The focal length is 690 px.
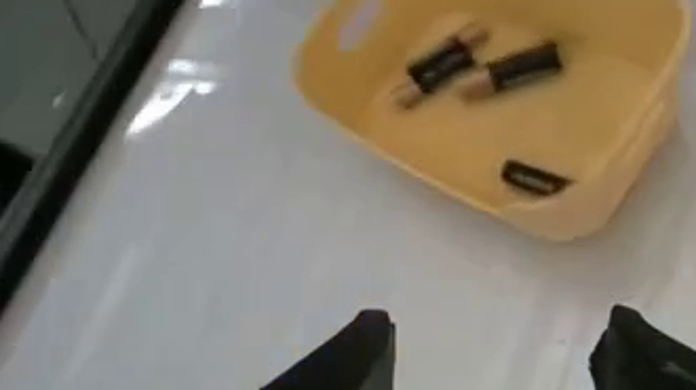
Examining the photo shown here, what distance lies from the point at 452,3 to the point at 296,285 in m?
0.16

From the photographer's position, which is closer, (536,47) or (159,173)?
(536,47)

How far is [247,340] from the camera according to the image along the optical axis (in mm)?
328

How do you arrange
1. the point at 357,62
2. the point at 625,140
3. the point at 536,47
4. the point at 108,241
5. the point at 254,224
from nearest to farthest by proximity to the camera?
the point at 625,140 < the point at 536,47 < the point at 357,62 < the point at 254,224 < the point at 108,241

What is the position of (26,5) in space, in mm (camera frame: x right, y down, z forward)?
(-1098, -649, 2473)

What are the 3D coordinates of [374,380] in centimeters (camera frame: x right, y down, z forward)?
(0.3, 2.3, 8.4)

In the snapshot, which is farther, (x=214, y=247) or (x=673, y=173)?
(x=214, y=247)

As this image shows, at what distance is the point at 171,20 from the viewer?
0.47 metres

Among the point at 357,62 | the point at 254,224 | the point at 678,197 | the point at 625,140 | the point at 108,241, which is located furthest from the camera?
the point at 108,241

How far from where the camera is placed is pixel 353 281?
0.31 meters

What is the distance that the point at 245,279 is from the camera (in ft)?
1.13

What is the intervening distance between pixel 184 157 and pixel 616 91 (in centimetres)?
24.2

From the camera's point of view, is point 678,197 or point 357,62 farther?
point 357,62

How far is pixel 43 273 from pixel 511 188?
11.26 inches

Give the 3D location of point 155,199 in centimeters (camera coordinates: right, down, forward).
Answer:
(-10.9, 0.3, 40.1)

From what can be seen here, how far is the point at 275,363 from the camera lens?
12.40 inches

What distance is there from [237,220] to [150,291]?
61 millimetres

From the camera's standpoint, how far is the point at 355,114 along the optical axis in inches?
13.12

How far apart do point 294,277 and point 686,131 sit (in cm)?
18.7

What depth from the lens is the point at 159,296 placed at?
367 mm

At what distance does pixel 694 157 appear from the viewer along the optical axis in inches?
10.33

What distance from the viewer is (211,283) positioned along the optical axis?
354 millimetres

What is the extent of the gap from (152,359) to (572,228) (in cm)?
22.0
